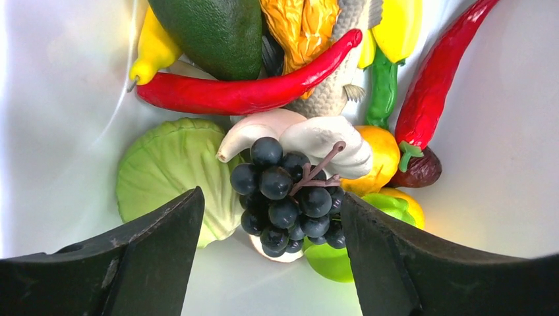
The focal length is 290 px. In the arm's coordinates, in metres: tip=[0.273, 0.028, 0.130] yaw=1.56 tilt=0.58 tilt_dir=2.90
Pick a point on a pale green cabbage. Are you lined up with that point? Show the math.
Pale green cabbage: pixel (169, 164)
Spot straight below the gripper: (270, 195)
Gap right in the picture ≈ -0.059 m
Gap up in the picture ≈ 0.006 m
Picture right, in the arm's axes = (cos(yaw), sin(yaw)) = (cos(1.56), sin(1.56)) = (0.011, 1.000)
Picture up, in the arm's axes = (-sin(yaw), cos(yaw)) = (-1.000, 0.011)
Move = gap right × picture right + gap up × picture up = -0.059 × (0.011, 1.000) + 0.006 × (-1.000, 0.011) = (-0.007, -0.059) m
New position = tip + move = (0.273, 0.028) + (-0.007, -0.059) = (0.266, -0.031) m
Distance to move = √((-0.007)² + (-0.059)²) = 0.059 m
Lined up (within 0.02 m)? 0.059 ≥ 0.02, so no
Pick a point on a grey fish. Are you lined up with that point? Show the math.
Grey fish: pixel (360, 16)
Spot straight below the gripper: (270, 195)
Gap right in the picture ≈ 0.069 m
Gap up in the picture ≈ 0.098 m
Picture right, in the arm's axes = (cos(yaw), sin(yaw)) = (cos(1.56), sin(1.56)) = (0.011, 1.000)
Picture up, in the arm's axes = (-sin(yaw), cos(yaw)) = (-1.000, 0.011)
Move = gap right × picture right + gap up × picture up = 0.069 × (0.011, 1.000) + 0.098 × (-1.000, 0.011) = (-0.097, 0.070) m
New position = tip + move = (0.273, 0.028) + (-0.097, 0.070) = (0.176, 0.098) m
Distance to move = √((-0.097)² + 0.070²) = 0.120 m
Lined up (within 0.02 m)? 0.120 ≥ 0.02, so no
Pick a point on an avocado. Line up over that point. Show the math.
Avocado: pixel (212, 26)
Spot straight below the gripper: (270, 195)
Gap right in the picture ≈ -0.027 m
Gap up in the picture ≈ 0.087 m
Picture right, in the arm's axes = (cos(yaw), sin(yaw)) = (cos(1.56), sin(1.56)) = (0.011, 1.000)
Picture up, in the arm's axes = (-sin(yaw), cos(yaw)) = (-1.000, 0.011)
Move = gap right × picture right + gap up × picture up = -0.027 × (0.011, 1.000) + 0.087 × (-1.000, 0.011) = (-0.087, -0.026) m
New position = tip + move = (0.273, 0.028) + (-0.087, -0.026) = (0.186, 0.002) m
Distance to move = √((-0.087)² + (-0.026)²) = 0.091 m
Lined up before the move (within 0.02 m)? 0.091 ≥ 0.02, so no
